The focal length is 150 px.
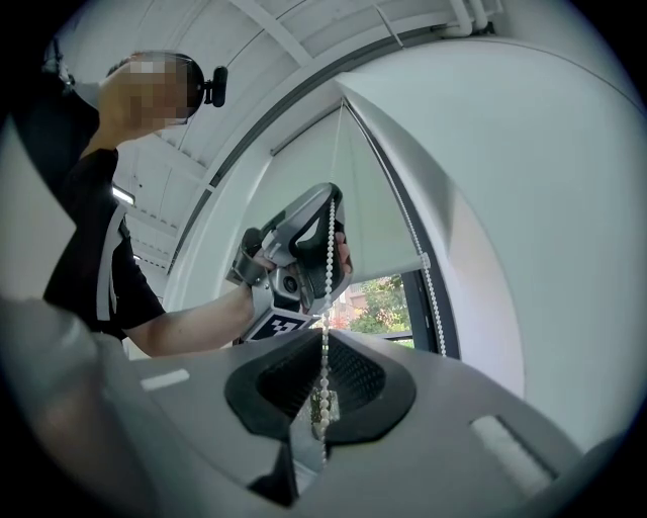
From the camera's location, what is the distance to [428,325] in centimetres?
26.8

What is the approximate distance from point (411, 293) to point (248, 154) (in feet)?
4.09

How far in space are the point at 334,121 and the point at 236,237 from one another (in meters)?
0.88

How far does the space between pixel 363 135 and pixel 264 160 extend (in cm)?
82.6

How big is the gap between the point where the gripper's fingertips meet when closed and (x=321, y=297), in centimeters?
6.0

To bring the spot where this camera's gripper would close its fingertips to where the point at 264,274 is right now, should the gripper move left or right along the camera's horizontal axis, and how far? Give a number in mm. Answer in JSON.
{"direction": "left", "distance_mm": 65}

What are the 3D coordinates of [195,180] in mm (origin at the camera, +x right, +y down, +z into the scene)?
(-1511, -870, 1277)

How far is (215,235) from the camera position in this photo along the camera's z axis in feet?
1.99

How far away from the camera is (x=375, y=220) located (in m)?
0.36

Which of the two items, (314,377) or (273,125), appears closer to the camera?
(314,377)

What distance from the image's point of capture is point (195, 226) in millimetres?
1857

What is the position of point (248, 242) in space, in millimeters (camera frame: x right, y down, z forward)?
(-107, -21, 184)

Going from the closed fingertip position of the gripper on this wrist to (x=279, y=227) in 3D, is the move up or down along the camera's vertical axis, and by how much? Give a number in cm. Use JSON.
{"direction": "up", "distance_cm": 8.8}

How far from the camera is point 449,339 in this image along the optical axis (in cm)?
21.9

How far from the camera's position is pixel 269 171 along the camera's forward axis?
93.3cm

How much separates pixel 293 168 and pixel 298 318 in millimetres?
807

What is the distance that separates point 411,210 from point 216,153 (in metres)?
1.96

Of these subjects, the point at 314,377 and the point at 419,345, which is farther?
the point at 419,345

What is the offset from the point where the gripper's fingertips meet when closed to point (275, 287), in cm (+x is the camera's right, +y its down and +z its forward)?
(-4.7, -2.4, 3.8)

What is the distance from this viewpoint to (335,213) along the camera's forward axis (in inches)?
6.97

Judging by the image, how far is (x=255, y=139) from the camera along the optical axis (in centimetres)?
107.8

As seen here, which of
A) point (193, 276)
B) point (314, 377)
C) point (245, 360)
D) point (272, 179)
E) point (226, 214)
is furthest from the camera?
point (272, 179)

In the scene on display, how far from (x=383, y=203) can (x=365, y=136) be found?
406mm

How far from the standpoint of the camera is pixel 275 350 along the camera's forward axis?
7.3cm

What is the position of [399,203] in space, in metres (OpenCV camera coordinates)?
(0.171, -0.134, 0.348)

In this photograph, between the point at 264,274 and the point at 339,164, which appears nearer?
the point at 264,274

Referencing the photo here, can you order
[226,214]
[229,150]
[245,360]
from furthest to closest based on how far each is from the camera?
[229,150], [226,214], [245,360]
